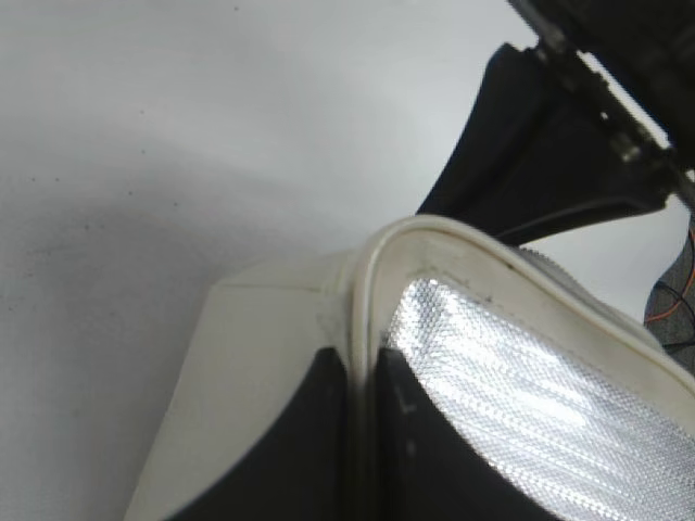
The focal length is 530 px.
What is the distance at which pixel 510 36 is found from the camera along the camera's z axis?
342 mm

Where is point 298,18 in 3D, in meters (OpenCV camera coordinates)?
(-0.027, -0.123, 0.296)

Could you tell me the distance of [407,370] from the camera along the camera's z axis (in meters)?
0.105

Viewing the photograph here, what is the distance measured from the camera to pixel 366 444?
3.97 inches

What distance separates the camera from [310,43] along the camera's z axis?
0.296 m

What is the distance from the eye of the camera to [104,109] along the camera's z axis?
256 millimetres

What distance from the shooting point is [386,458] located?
0.293ft

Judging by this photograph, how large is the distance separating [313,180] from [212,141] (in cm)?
5.5

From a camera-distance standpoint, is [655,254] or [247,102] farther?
[655,254]

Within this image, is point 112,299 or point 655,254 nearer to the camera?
point 112,299

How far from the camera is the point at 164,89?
266 mm

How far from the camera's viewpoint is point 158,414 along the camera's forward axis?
24.1cm

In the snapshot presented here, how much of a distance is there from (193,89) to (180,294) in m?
0.104

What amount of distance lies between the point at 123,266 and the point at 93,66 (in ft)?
0.319

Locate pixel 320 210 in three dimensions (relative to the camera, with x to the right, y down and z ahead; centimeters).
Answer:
(-1.4, -1.7, 28.1)

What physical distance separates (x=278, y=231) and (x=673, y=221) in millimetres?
270

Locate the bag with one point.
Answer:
[363, 316]

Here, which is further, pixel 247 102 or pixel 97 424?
pixel 247 102
